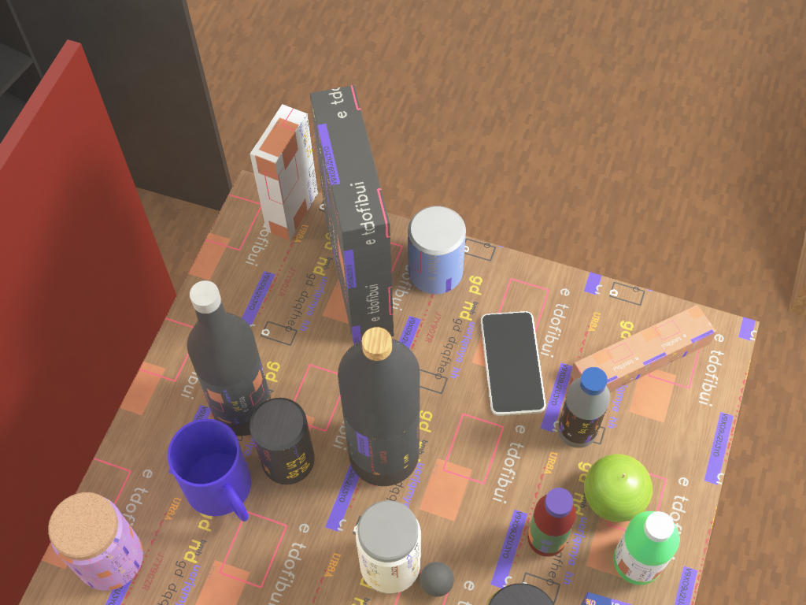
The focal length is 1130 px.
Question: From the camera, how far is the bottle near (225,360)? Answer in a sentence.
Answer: The camera is 125cm from the bottle near (225,360).

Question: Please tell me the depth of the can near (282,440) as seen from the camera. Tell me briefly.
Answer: Looks like 129cm.

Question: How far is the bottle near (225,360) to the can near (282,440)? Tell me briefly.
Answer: Straight line: 12cm.

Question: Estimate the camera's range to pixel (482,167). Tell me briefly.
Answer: 273cm, roughly.

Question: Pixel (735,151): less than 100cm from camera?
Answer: no

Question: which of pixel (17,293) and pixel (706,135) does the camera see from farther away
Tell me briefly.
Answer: Probably pixel (706,135).

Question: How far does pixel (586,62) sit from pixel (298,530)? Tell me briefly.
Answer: roughly 186cm

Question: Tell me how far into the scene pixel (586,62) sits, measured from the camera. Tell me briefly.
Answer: Roughly 289cm from the viewpoint.

